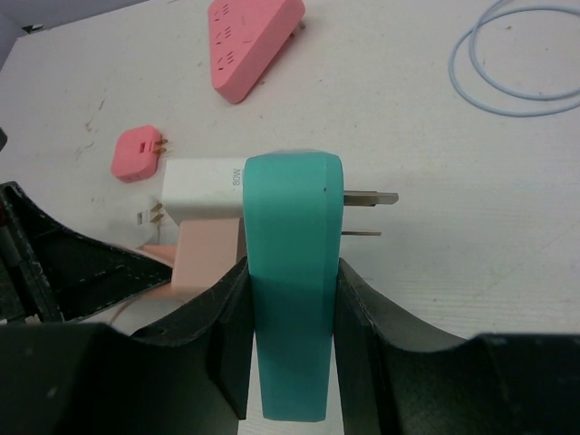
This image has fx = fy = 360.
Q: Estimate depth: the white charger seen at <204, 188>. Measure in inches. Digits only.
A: 6.9
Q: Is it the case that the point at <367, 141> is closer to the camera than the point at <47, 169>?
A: Yes
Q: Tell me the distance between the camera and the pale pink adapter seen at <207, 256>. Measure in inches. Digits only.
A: 6.7
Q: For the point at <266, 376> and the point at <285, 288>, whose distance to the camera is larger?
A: point at <266, 376>
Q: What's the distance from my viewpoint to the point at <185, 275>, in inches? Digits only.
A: 6.7
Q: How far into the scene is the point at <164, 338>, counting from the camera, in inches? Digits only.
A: 2.7
